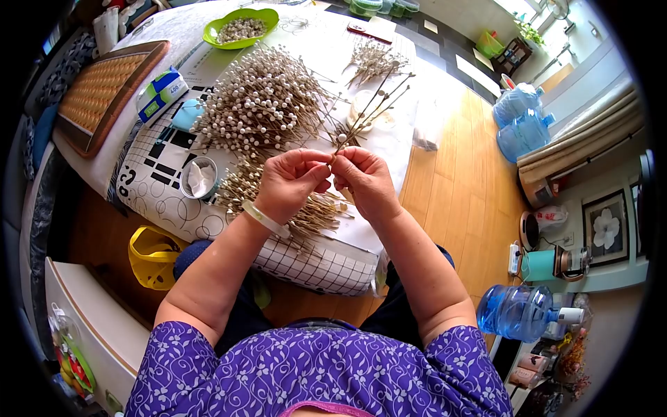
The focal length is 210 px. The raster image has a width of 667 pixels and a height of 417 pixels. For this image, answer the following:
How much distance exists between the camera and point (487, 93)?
1.255 m

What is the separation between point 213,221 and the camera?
35.6 cm

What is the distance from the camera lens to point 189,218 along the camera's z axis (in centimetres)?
35.6

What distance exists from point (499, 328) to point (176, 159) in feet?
4.331

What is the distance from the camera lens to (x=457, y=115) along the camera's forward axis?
104.9 centimetres

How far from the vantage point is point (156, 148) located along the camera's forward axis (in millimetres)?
372

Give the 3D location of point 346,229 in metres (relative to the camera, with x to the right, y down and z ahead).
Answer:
(0.031, 0.044, 0.395)

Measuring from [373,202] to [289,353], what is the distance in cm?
21.6

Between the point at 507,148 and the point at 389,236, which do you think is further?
the point at 507,148

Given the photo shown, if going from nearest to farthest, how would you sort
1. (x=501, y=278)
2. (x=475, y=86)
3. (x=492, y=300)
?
(x=492, y=300)
(x=501, y=278)
(x=475, y=86)

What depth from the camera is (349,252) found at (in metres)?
0.389

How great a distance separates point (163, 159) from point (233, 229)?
31.2 centimetres

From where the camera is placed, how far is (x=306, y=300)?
0.726 meters

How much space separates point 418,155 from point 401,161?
56.1cm

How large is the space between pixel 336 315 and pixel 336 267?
0.458m

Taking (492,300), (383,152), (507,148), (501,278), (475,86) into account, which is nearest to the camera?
(383,152)

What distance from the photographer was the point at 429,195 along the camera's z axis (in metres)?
0.887

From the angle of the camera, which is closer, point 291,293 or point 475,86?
point 291,293

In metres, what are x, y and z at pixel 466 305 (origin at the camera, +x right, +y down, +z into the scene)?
(0.210, 0.153, 0.251)

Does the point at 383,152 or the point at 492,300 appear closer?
the point at 383,152

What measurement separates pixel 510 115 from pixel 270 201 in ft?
5.545

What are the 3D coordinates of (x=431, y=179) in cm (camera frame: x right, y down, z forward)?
(47.4, -12.0, 91.1)

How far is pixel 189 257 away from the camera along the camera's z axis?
11.23 inches
